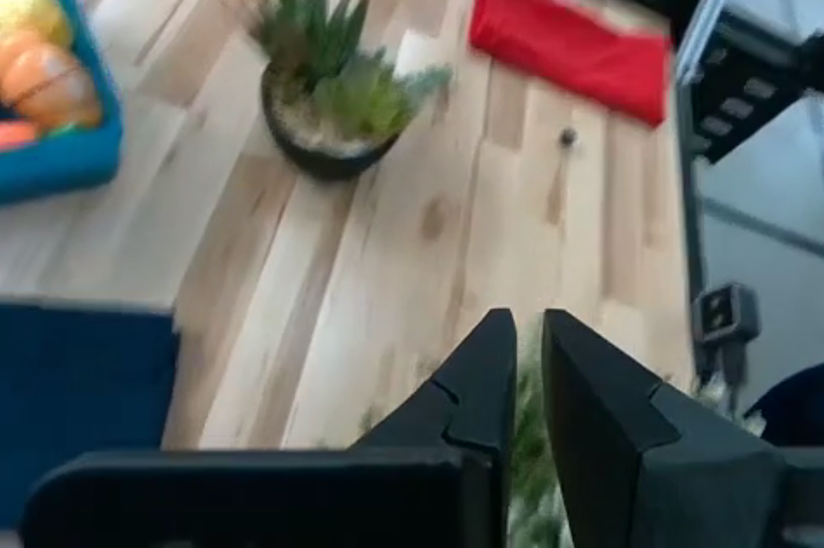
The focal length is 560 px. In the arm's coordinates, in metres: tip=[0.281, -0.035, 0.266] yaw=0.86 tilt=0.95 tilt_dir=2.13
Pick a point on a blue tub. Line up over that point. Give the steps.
Blue tub: pixel (68, 163)
Where the gripper would land: (324, 498)
Error right in the image ≈ -0.177 m
Error up in the image ≈ 0.166 m
Image right, in the arm's axes = (cos(yaw), sin(yaw)) = (cos(0.86), sin(0.86)) = (0.652, 0.758)
Image up, in the arm's axes = (-sin(yaw), cos(yaw)) = (-0.758, 0.652)
Move = error right · image right + error up · image up = -0.177 · (0.652, 0.758) + 0.166 · (-0.758, 0.652) = (-0.241, -0.026) m
Goal = tip + move = (0.281, -0.035) + (-0.241, -0.026) = (0.040, -0.061) m
Distance to move = √((-0.241)² + (-0.026)²) = 0.242 m
Lined up already (within 0.02 m)? 0.242 ≥ 0.02, so no
